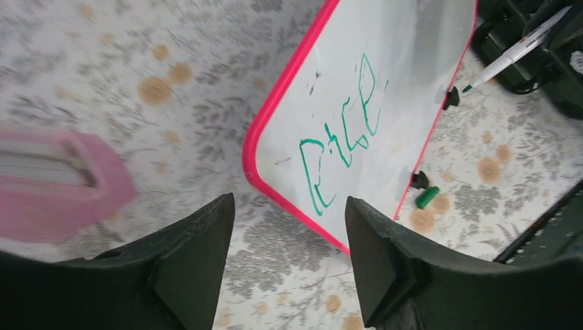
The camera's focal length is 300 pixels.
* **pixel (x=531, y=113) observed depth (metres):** 0.50
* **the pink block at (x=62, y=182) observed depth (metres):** 0.27
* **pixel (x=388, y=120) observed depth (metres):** 0.28
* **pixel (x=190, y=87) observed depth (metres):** 0.39
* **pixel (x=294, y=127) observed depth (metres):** 0.17
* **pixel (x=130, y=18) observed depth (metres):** 0.39
